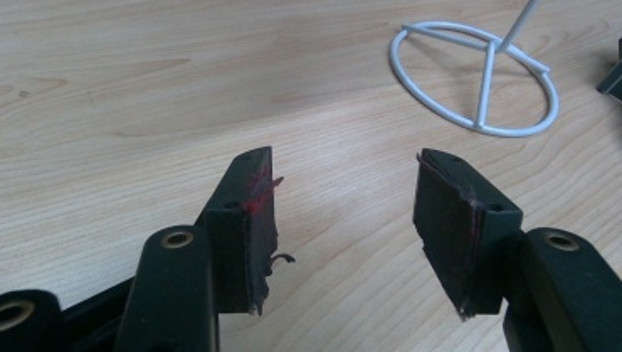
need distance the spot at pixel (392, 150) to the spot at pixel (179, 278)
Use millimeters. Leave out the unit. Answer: 179
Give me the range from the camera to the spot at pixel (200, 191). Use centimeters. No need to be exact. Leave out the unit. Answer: 18
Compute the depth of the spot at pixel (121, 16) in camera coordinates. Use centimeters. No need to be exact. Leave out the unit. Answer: 25
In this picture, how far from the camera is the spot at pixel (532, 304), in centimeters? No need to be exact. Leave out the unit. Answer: 7
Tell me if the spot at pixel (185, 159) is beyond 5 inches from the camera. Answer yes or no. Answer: Yes
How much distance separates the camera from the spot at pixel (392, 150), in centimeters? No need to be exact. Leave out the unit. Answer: 22
